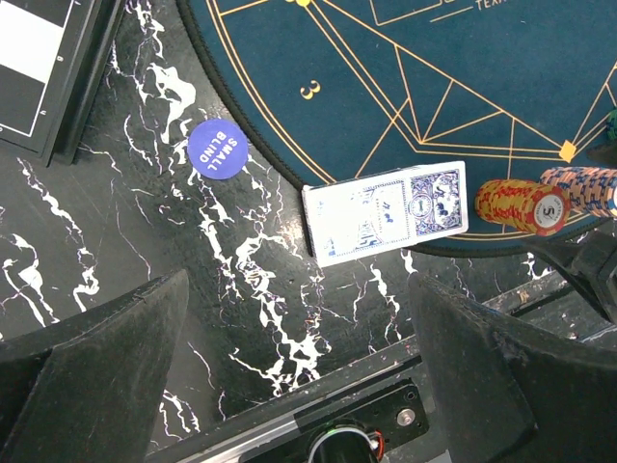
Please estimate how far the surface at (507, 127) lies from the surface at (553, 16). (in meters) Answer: 0.101 m
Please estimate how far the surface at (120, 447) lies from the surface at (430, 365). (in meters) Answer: 0.095 m
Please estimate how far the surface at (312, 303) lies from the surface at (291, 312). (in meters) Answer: 0.021 m
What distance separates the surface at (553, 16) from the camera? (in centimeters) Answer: 33.0 cm
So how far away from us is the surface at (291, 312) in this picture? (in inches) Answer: 13.9 in
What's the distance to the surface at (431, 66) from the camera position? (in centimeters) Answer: 32.0 cm
